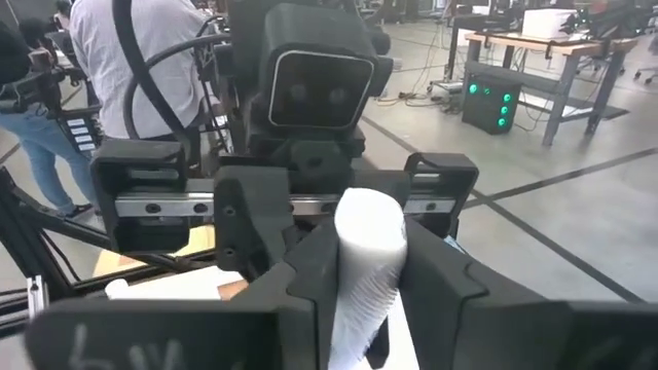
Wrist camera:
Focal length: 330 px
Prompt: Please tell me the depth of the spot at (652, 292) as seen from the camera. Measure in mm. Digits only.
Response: 1681

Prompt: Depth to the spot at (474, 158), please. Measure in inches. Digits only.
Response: 119.7

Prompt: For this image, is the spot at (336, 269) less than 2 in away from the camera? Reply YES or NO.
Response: NO

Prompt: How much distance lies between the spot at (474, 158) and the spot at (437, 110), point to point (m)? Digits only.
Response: 1.349

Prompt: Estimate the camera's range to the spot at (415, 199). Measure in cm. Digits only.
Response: 19.9

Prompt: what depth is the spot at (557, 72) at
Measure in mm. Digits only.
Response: 3192

